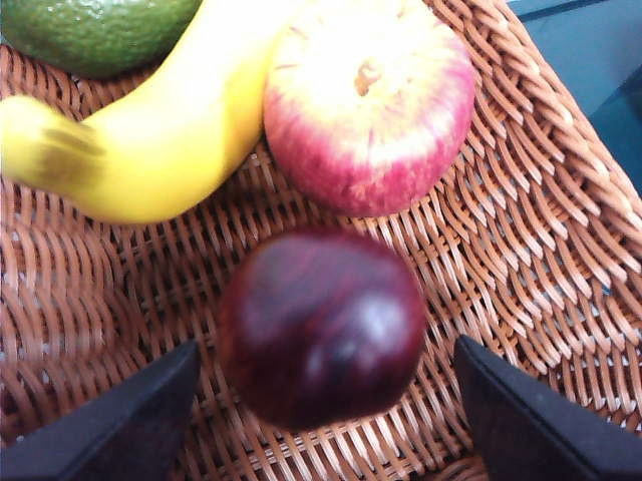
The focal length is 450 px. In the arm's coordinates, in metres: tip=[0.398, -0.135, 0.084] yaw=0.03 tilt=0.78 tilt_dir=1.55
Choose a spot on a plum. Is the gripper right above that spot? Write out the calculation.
Plum: at (322, 326)
Going straight down, the gripper lands at: (332, 350)
Offset right in the image ≈ -0.004 m
Offset up in the image ≈ 0.003 m
Image right, in the arm's axes = (cos(yaw), sin(yaw)) = (cos(0.03), sin(0.03)) = (1.000, 0.030)
Image up, in the arm's axes = (-sin(yaw), cos(yaw)) = (-0.030, 1.000)
Move = offset right × image right + offset up × image up = -0.004 × (1.000, 0.030) + 0.003 × (-0.030, 1.000) = (-0.004, 0.003) m
Target = tip + move = (0.398, -0.135) + (-0.004, 0.003) = (0.394, -0.132) m
Length of the move = √((-0.004)² + 0.003²) = 0.005 m
Lined up (within 0.02 m)? 0.005 < 0.02, so yes
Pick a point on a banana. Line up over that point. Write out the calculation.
Banana: at (150, 150)
Going straight down, the gripper lands at: (332, 350)
Offset right in the image ≈ -0.051 m
Offset up in the image ≈ 0.052 m
Image right, in the arm's axes = (cos(yaw), sin(yaw)) = (cos(0.03), sin(0.03)) = (1.000, 0.030)
Image up, in the arm's axes = (-sin(yaw), cos(yaw)) = (-0.030, 1.000)
Move = offset right × image right + offset up × image up = -0.051 × (1.000, 0.030) + 0.052 × (-0.030, 1.000) = (-0.053, 0.050) m
Target = tip + move = (0.398, -0.135) + (-0.053, 0.050) = (0.345, -0.085) m
Length of the move = √((-0.053)² + 0.050²) = 0.073 m
Lined up already (within 0.02 m)? 0.073 ≥ 0.02, so no
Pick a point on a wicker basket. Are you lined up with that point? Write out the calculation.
Wicker basket: at (523, 230)
Going straight down, the gripper lands at: (332, 350)
Offset right in the image ≈ 0.069 m
Offset up in the image ≈ 0.047 m
Image right, in the arm's axes = (cos(yaw), sin(yaw)) = (cos(0.03), sin(0.03)) = (1.000, 0.030)
Image up, in the arm's axes = (-sin(yaw), cos(yaw)) = (-0.030, 1.000)
Move = offset right × image right + offset up × image up = 0.069 × (1.000, 0.030) + 0.047 × (-0.030, 1.000) = (0.068, 0.049) m
Target = tip + move = (0.398, -0.135) + (0.068, 0.049) = (0.466, -0.086) m
Length of the move = √(0.068² + 0.049²) = 0.084 m
Lined up (within 0.02 m)? 0.084 ≥ 0.02, so no
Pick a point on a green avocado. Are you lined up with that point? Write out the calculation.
Green avocado: at (95, 30)
Going straight down, the gripper lands at: (332, 350)
Offset right in the image ≈ -0.085 m
Offset up in the image ≈ 0.113 m
Image right, in the arm's axes = (cos(yaw), sin(yaw)) = (cos(0.03), sin(0.03)) = (1.000, 0.030)
Image up, in the arm's axes = (-sin(yaw), cos(yaw)) = (-0.030, 1.000)
Move = offset right × image right + offset up × image up = -0.085 × (1.000, 0.030) + 0.113 × (-0.030, 1.000) = (-0.088, 0.110) m
Target = tip + move = (0.398, -0.135) + (-0.088, 0.110) = (0.310, -0.025) m
Length of the move = √((-0.088)² + 0.110²) = 0.141 m
Lined up (within 0.02 m)? 0.141 ≥ 0.02, so no
